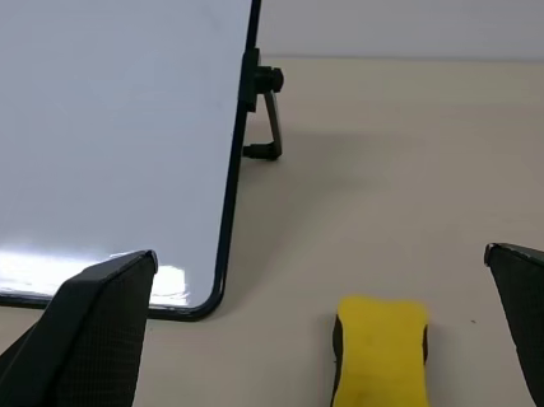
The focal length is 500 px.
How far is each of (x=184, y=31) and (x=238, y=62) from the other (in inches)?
1.48

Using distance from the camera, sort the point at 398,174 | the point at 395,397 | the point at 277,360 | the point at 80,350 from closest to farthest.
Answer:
the point at 80,350
the point at 395,397
the point at 277,360
the point at 398,174

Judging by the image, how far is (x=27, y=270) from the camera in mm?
225

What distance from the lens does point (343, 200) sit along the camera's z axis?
1.002 feet

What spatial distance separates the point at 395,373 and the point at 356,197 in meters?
0.151

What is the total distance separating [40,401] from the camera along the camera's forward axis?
0.057 meters

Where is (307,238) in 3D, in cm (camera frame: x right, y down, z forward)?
(1.9, 1.9, 27.3)

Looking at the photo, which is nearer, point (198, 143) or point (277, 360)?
point (277, 360)

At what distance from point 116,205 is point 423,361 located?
15.1 cm

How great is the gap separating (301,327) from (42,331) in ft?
0.518

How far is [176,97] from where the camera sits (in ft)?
0.849

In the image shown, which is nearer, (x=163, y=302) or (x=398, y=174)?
(x=163, y=302)

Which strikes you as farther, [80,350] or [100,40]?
[100,40]

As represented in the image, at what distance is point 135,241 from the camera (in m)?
0.228

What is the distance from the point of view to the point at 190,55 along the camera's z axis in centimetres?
26.9

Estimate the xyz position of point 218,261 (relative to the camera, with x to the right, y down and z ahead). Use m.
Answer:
(-0.024, 0.026, 0.225)

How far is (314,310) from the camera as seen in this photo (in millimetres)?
223

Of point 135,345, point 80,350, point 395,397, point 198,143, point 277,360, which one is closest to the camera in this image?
point 80,350

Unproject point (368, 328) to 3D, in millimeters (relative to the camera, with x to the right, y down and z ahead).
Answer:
(36, 47, 187)

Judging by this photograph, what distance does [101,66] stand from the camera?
26.8cm

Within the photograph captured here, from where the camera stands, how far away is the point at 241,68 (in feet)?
0.865

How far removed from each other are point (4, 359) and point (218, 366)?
0.456 feet

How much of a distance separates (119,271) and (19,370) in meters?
0.025
